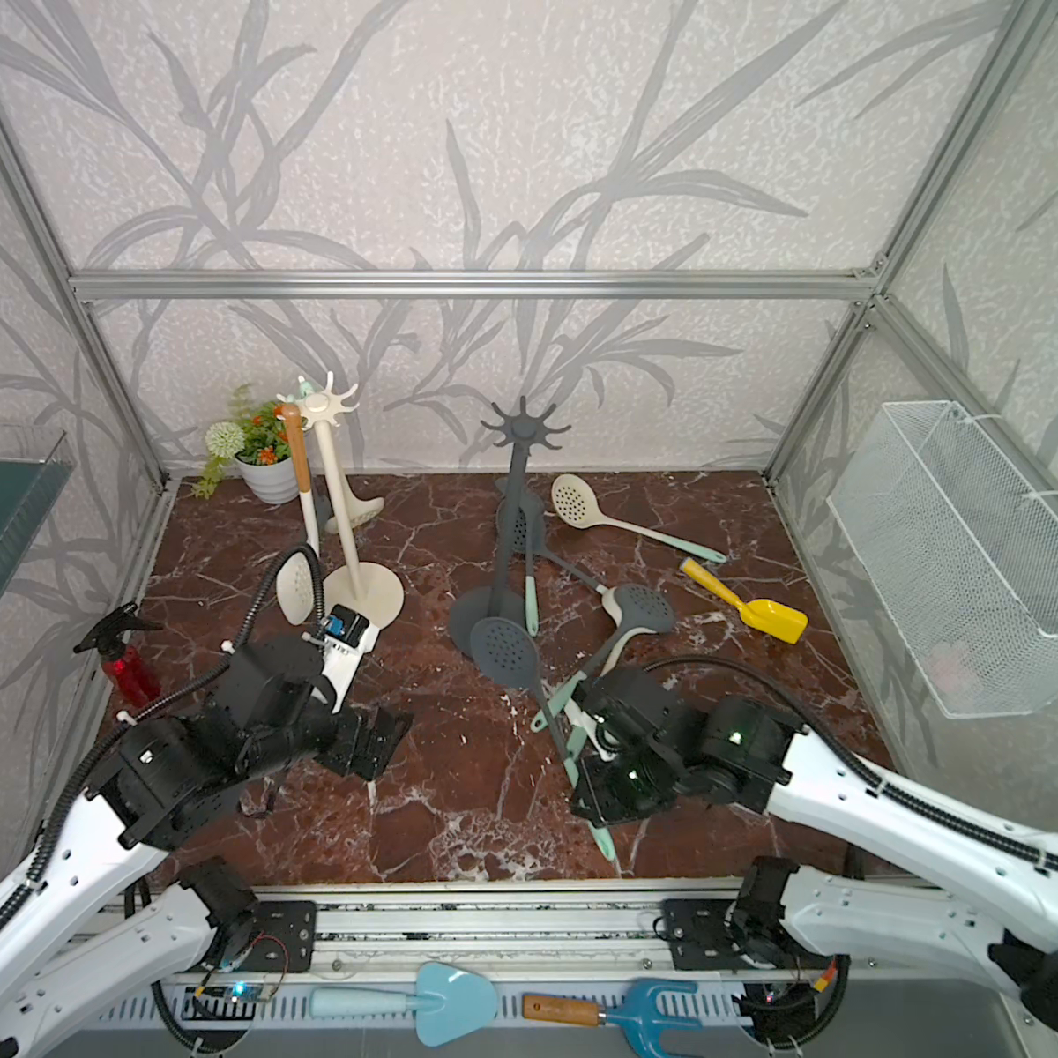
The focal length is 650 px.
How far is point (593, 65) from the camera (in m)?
0.773
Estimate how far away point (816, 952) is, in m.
0.619
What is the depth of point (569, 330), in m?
1.045
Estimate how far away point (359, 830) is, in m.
0.831
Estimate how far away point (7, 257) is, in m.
0.853
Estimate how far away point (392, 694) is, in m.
0.950
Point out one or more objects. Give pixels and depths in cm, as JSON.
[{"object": "aluminium base rail", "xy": [502, 933], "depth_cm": 76.4}, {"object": "red spray bottle", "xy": [127, 674], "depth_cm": 88.3}, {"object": "yellow plastic scoop", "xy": [771, 619], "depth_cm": 101.3}, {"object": "dark grey utensil rack", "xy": [524, 428], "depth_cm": 72.0}, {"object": "white pot with flowers", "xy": [250, 440], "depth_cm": 107.8}, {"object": "grey slotted spatula mint handle", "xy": [525, 509], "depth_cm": 111.4}]
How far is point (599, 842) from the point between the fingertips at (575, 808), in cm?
4.8
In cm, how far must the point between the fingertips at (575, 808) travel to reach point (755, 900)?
19.4
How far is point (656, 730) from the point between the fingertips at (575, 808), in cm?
21.9
